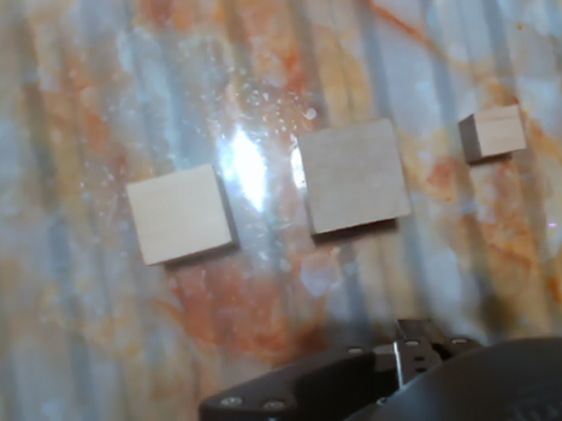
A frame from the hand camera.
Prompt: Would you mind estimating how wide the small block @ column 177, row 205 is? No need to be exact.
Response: 0.05 meters

